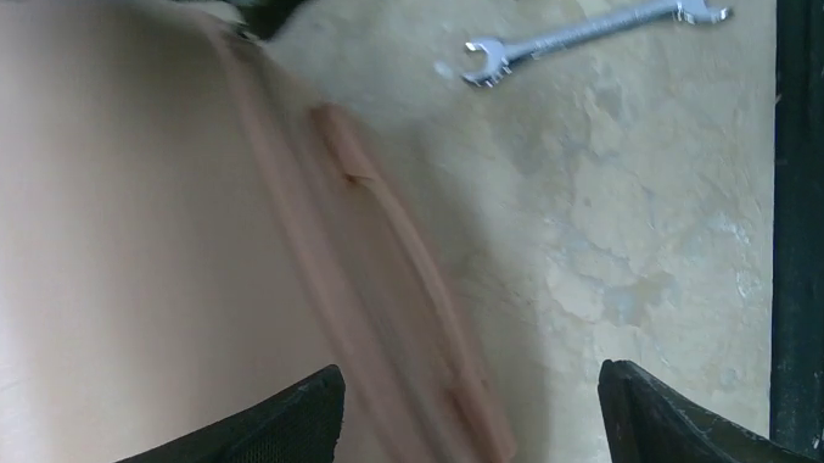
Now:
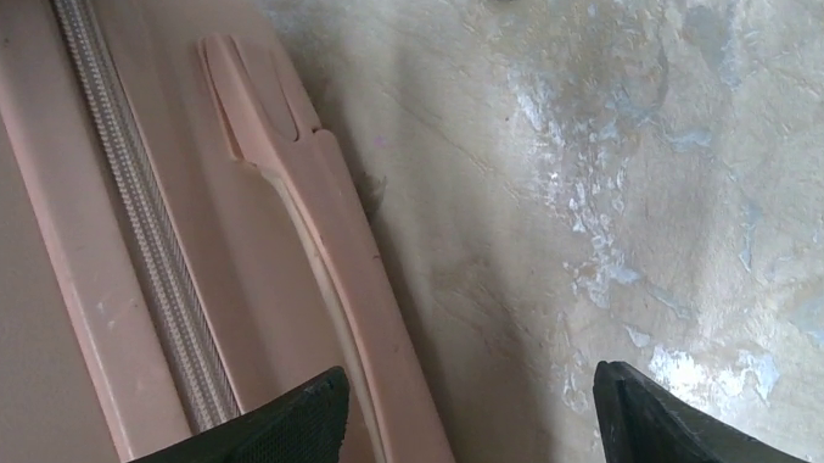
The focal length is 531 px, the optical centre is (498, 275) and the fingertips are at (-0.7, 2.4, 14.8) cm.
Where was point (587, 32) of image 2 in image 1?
[540, 105]
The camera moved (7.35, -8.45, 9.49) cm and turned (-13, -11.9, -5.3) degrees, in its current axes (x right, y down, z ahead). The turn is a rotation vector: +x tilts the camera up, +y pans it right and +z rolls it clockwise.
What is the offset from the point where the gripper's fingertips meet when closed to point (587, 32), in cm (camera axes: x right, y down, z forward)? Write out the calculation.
Match in image 1: (540, 105)
Lens distortion: small
With the camera's turn undone = (540, 105) rotated by (13, 11.9, 5.3) degrees = (691, -42)
Disparity in x = 691 - 587 = 104 px
Pixels from centre = 691 - 498 = 193 px
Depth = (focal length * move right - pixels from centre * move ahead) / disparity = (531 * 7.35 - 193 * 9.49) / 104 = (3902.85 - 1831.57) / 104 = 2071.28 / 104 = 19.9 cm
Right of the camera = (x - centre x) * depth / focal length = (587 - 498) * 19.9 / 531 = 3.3 cm
Down from the camera = (y - centre y) * depth / focal length = (32 - 275) * 19.9 / 531 = -9.1 cm
From the fingertips = (right, down, depth) - fingertips = (3.3, -9.1, 19.9) - (-0.7, 2.4, 14.8) = (4.0, -11.5, 5.1) cm
Is that point where the fingertips would close? no
